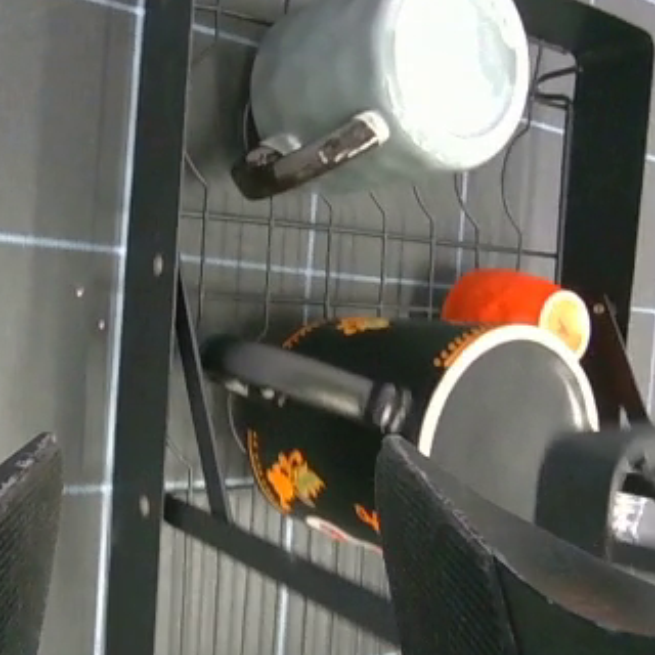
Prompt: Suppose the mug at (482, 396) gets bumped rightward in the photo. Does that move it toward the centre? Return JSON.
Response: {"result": "no"}

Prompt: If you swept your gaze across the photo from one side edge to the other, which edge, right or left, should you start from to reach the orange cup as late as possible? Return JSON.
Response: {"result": "left"}

